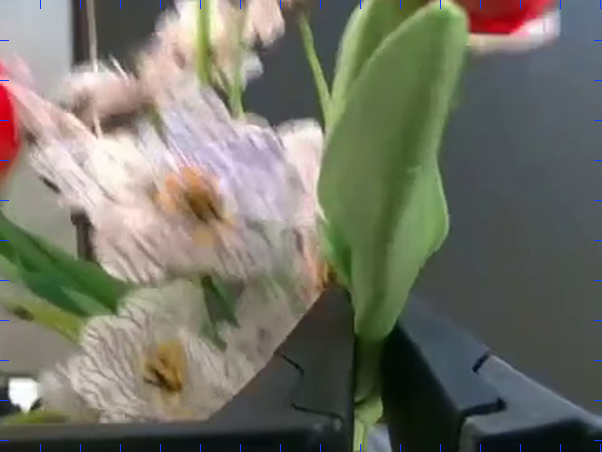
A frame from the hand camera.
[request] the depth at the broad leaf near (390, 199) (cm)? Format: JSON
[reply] {"result_cm": 7.6}
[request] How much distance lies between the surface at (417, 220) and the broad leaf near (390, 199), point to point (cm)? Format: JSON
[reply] {"result_cm": 0.7}
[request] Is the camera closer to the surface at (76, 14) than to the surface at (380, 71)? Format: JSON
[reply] {"result": false}
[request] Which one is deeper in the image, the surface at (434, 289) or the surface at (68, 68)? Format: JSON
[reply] {"result": "surface at (68, 68)"}
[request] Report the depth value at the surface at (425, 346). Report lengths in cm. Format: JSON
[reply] {"result_cm": 7.7}
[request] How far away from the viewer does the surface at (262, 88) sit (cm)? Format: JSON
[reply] {"result_cm": 51.1}
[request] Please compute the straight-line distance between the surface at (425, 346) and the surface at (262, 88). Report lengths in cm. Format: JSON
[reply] {"result_cm": 46.1}
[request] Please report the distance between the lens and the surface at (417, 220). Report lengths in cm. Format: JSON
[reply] {"result_cm": 8.1}
